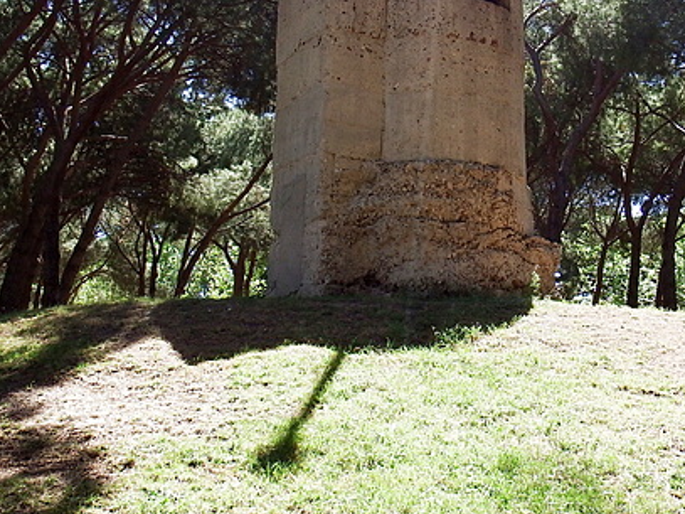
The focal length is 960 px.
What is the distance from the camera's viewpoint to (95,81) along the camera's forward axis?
1519 centimetres

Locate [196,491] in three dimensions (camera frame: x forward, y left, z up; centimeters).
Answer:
(473, 70, -111)

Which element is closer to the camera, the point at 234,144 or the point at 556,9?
the point at 556,9

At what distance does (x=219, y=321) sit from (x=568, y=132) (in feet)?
37.4

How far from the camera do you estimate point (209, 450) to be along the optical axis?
5.17m

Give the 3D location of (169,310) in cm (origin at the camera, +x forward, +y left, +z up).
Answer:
(844, 150, -46)

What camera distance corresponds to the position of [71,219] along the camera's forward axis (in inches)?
799

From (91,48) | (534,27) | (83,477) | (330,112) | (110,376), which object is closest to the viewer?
(83,477)

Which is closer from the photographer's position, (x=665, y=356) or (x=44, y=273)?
(x=665, y=356)

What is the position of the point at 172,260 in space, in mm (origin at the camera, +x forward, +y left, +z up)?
(35540, 6230, -83)

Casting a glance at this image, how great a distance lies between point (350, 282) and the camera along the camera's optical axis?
9.06 m

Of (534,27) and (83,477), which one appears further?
(534,27)

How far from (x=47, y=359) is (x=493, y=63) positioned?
16.6ft

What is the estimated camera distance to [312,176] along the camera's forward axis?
9.09 metres

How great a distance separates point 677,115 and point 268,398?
44.3 feet

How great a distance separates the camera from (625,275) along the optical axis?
29814mm

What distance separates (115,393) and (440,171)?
3.94 meters

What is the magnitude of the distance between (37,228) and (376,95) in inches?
223

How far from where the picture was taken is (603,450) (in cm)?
509

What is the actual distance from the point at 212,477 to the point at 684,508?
224 cm

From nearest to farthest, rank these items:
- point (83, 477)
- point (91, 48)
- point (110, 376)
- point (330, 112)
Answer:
point (83, 477) < point (110, 376) < point (330, 112) < point (91, 48)

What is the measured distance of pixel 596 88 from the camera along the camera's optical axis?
15.5 m

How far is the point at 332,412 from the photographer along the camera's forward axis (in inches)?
223
